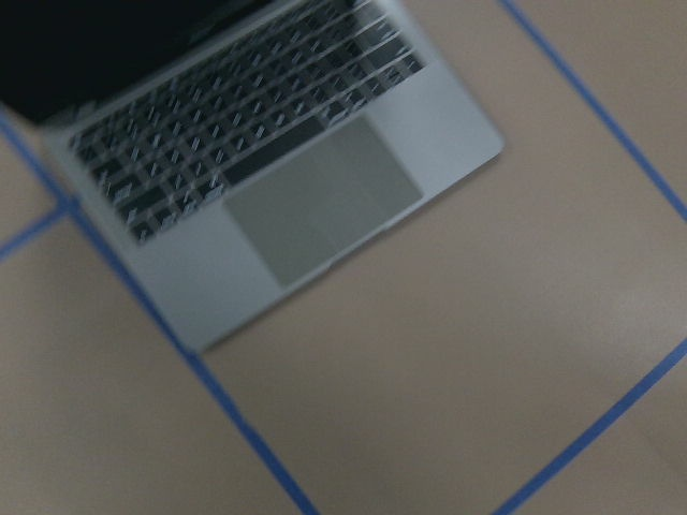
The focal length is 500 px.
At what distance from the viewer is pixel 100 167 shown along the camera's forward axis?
1.276ft

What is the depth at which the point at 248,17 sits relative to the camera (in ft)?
1.341

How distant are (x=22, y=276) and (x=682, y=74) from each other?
58.6 cm

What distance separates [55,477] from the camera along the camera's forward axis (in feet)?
1.182

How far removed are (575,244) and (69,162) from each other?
0.414 meters

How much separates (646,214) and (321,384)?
31.1 cm

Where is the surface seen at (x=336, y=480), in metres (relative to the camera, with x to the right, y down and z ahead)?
(-0.005, 0.166, 0.374)

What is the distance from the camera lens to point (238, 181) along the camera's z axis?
398 mm

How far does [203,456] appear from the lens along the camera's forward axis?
1.214 feet

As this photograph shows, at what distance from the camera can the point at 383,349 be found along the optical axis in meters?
0.392

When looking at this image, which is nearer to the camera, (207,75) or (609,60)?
(207,75)

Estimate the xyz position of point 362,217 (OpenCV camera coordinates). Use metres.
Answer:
(0.015, -0.034, 0.404)

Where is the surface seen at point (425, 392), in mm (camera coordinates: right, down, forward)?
(64, 103, 389)

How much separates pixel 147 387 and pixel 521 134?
0.367m

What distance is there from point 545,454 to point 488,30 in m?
0.361

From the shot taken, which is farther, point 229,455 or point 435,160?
point 435,160

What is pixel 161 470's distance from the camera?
0.366 meters

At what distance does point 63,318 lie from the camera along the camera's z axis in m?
0.378

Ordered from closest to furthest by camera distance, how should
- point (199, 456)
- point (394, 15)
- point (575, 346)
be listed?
point (199, 456)
point (575, 346)
point (394, 15)

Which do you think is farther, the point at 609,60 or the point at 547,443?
the point at 609,60

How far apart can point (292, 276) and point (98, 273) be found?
0.149 m

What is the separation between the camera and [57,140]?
39.0cm

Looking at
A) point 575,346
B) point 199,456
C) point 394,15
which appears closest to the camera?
point 199,456
